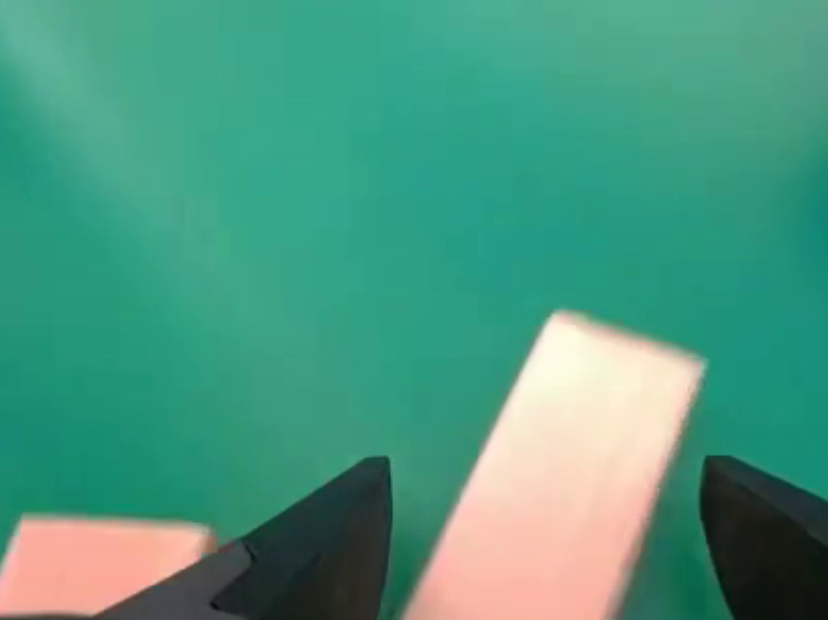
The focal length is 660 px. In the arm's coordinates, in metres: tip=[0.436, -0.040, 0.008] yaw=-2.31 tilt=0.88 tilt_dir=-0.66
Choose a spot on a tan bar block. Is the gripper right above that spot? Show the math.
Tan bar block: pixel (540, 511)
Going straight down, the gripper lands at: (545, 486)
Offset right in the image ≈ -0.002 m
Offset up in the image ≈ -0.004 m
Image right, in the arm's axes = (cos(yaw), sin(yaw)) = (cos(-2.31), sin(-2.31)) = (-0.674, -0.739)
Image up, in the arm's axes = (-sin(yaw), cos(yaw)) = (0.739, -0.674)
Move = offset right × image right + offset up × image up = -0.002 × (-0.674, -0.739) + (-0.004) × (0.739, -0.674) = (-0.002, 0.004) m
Goal = tip + move = (0.436, -0.040) + (-0.002, 0.004) = (0.434, -0.036) m
Length of the move = √((-0.002)² + 0.004²) = 0.004 m
Lined up (within 0.02 m)? 0.004 < 0.02, so yes
